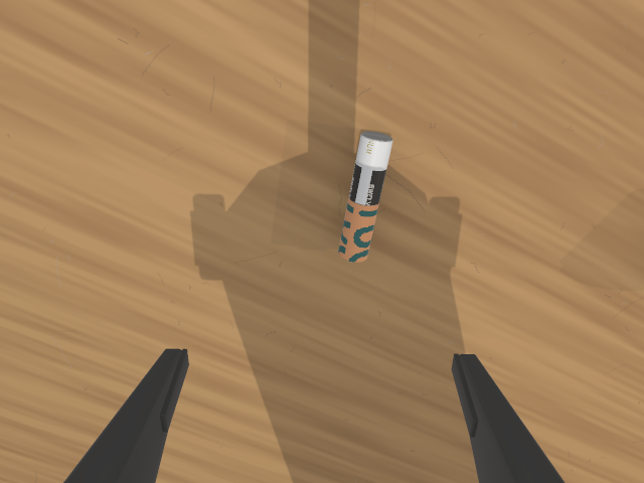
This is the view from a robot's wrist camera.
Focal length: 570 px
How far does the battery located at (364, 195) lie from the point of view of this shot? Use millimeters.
approximately 188 mm

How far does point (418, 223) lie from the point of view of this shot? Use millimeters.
approximately 204 mm

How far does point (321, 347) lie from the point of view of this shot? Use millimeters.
approximately 228 mm

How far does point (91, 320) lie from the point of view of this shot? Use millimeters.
approximately 220 mm

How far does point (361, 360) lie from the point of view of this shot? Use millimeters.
approximately 231 mm

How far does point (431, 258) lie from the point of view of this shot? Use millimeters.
approximately 210 mm

